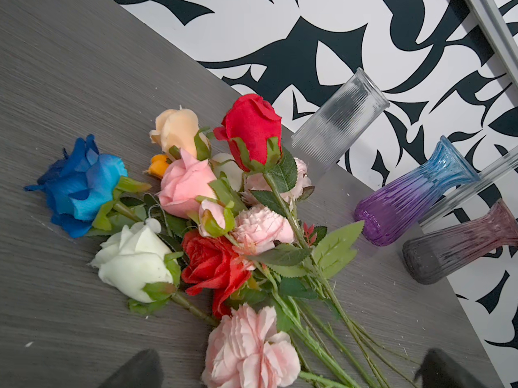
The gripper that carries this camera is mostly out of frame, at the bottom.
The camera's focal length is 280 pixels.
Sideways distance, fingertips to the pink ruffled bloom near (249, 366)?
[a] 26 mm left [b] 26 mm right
[a]
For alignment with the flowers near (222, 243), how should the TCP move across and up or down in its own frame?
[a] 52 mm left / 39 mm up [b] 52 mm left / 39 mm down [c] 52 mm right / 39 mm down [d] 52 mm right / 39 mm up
[b]
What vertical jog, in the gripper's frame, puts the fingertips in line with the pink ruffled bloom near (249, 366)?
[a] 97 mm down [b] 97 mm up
[a]
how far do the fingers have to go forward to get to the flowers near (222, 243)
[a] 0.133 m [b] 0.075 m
[a]
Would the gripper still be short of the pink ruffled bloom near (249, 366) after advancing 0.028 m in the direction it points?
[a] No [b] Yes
[b]
